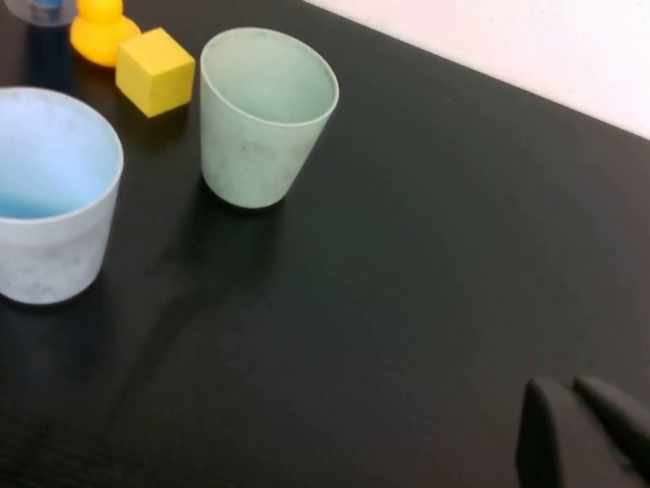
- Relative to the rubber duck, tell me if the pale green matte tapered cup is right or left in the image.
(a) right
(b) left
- a
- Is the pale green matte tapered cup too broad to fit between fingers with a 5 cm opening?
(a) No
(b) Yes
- b
